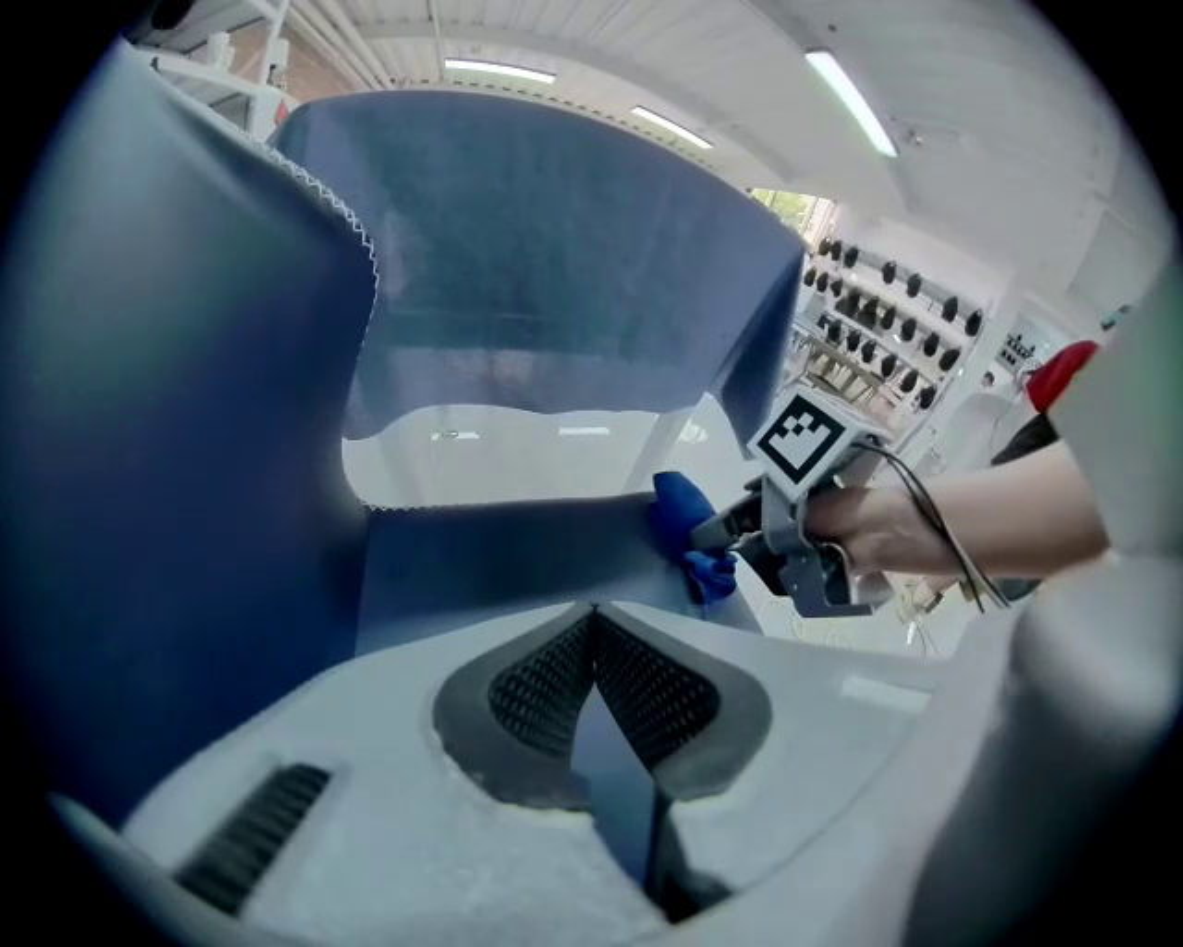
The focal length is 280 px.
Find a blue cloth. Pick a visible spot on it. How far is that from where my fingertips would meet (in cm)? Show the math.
Where the fingertips would meet: pixel (609, 595), depth: about 11.0 cm
Blue cloth: pixel (679, 507), depth: about 29.8 cm
Ahead = object depth - fingertip depth = 29.8 - 11.0 = 18.8 cm
Right of the fingertips: about 9.0 cm
Down from the fingertips: about -0.8 cm
Total distance = sqrt(ahead^2 + right^2 + down^2) = sqrt(18.8^2 + 9.0^2 + (-0.8)^2) = 20.9 cm
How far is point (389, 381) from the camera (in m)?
0.278
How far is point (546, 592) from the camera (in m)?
0.237
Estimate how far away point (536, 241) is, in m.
0.218
